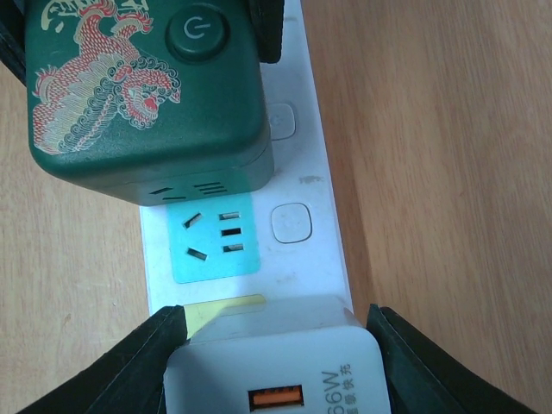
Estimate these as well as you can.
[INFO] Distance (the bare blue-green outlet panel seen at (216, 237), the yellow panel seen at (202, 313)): 1 inch
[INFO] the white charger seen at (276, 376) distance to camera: 3 inches
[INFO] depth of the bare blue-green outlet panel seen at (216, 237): 5 inches
